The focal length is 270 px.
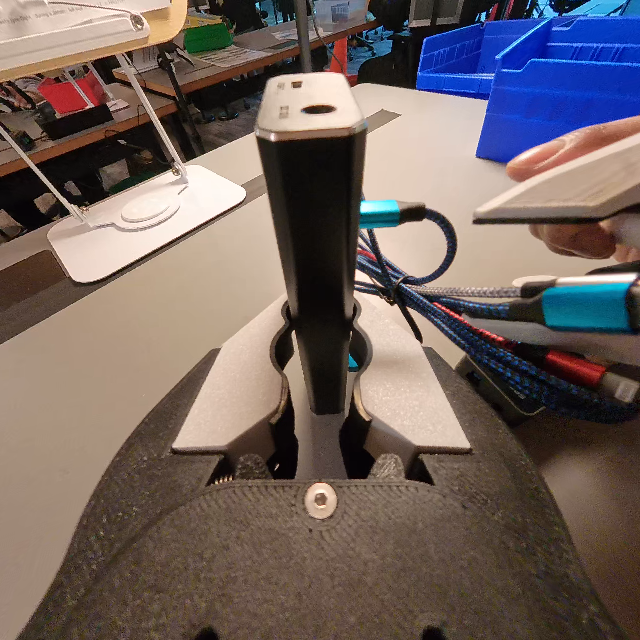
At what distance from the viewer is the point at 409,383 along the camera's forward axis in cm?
8.0

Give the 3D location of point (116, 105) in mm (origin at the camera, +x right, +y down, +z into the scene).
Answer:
(-972, -1026, 1282)

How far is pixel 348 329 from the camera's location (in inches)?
4.30

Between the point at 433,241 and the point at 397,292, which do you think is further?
the point at 433,241

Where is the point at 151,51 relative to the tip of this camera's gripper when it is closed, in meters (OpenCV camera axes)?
(-0.878, -1.381, 1.244)

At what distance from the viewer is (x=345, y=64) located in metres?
3.324

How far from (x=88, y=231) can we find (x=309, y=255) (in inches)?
15.88

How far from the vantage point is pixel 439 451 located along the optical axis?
0.063 metres

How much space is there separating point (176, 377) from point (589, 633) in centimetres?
23.1

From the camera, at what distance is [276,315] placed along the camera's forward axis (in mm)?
112

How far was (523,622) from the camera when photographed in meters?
0.038

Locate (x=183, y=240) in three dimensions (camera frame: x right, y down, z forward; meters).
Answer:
(-0.162, -0.094, 0.319)

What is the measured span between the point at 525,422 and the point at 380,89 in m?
0.692

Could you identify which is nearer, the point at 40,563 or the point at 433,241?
the point at 40,563

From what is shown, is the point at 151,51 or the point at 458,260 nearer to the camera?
the point at 458,260

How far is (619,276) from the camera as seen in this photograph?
67mm

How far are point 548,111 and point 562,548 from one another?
42.2cm

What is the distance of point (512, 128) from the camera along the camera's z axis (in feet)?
1.066

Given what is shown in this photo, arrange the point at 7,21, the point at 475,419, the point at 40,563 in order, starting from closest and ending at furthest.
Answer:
the point at 475,419 < the point at 40,563 < the point at 7,21

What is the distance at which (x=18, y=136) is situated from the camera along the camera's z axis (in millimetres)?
1009

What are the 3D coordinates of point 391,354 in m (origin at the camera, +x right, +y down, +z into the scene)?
(0.024, 0.012, 0.091)

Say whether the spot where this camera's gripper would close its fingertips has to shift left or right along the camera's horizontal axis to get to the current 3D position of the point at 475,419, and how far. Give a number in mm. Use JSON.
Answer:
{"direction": "right", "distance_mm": 40}

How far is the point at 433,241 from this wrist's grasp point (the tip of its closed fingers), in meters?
0.186

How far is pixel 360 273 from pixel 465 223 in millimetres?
135

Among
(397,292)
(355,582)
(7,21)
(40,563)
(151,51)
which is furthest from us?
(151,51)

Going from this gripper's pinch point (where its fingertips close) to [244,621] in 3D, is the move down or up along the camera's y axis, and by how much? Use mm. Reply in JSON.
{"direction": "down", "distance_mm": 58}

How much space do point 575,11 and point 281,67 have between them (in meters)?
1.529
